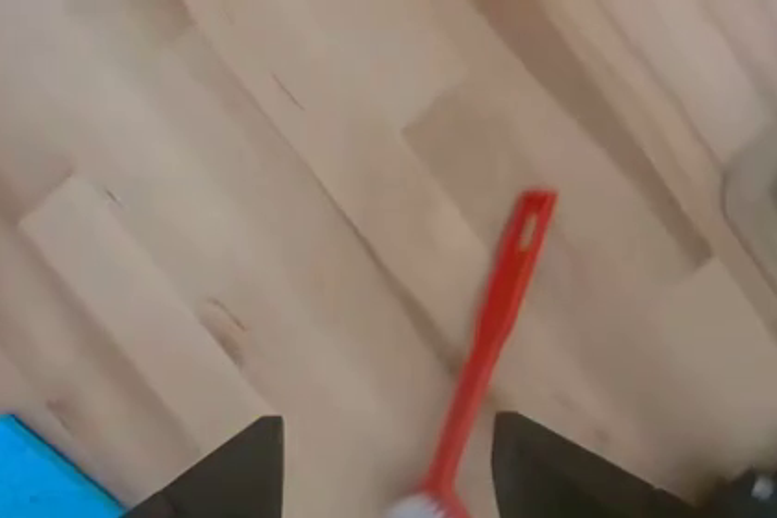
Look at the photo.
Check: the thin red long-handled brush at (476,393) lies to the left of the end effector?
no
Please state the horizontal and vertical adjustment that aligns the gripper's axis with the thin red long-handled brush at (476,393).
Go 5.9 centimetres to the right and 7.5 centimetres down.
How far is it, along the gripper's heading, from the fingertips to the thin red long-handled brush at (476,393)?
Estimated 17.3 centimetres.
